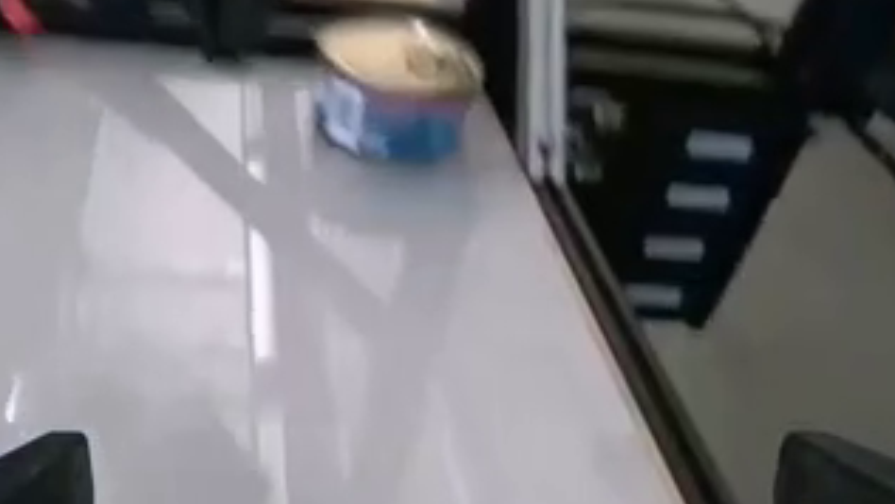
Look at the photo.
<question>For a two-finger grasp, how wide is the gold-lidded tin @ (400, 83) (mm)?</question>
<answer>That'd be about 79 millimeters.</answer>
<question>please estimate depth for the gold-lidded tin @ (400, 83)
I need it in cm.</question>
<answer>Roughly 45 centimeters.</answer>
